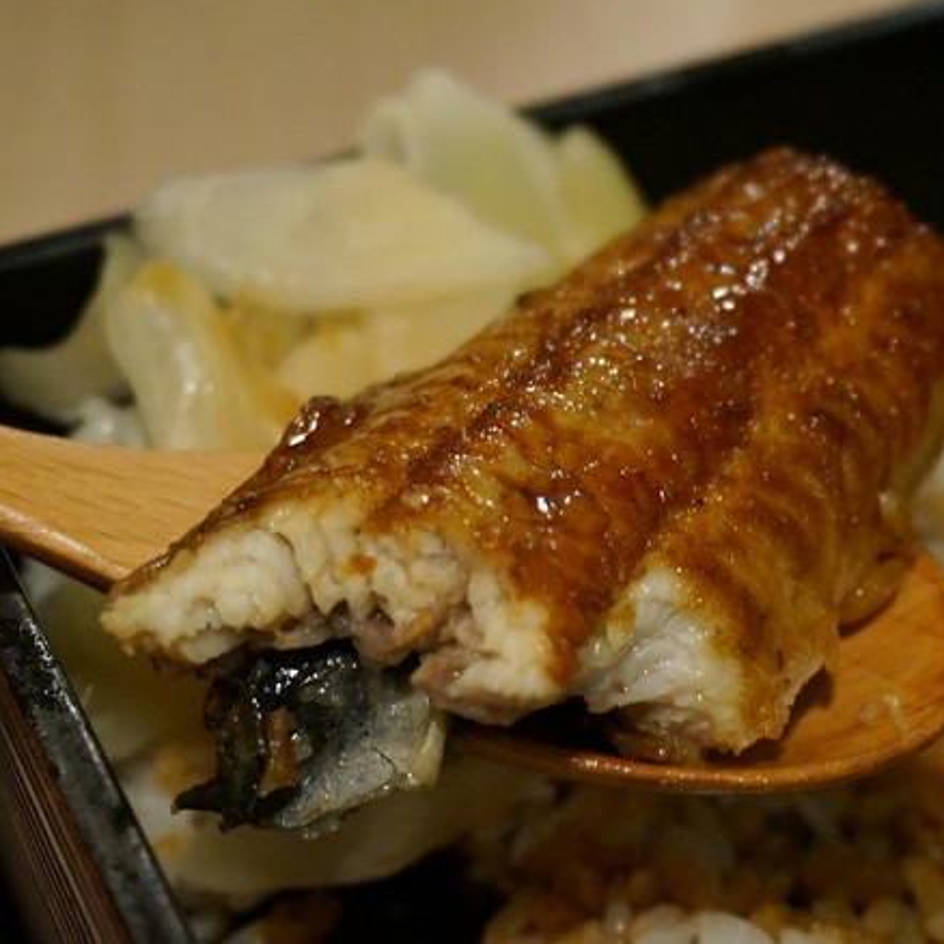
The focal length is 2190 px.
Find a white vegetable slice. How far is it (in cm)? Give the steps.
Location: (330, 238)
Endpoints: (136, 220), (546, 255)
Span in pixels = √((546 - 136)² + (255 - 220)²) = 411 px
True span ≈ 4.3 cm
Distance from the camera = focal length · true span / span in pixels = 2190 · 4.3 / 411 = 22.9 cm
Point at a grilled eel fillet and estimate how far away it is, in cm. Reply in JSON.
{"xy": [615, 473], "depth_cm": 17.7}
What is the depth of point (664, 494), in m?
0.179
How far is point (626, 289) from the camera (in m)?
0.196
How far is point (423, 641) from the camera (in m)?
0.168
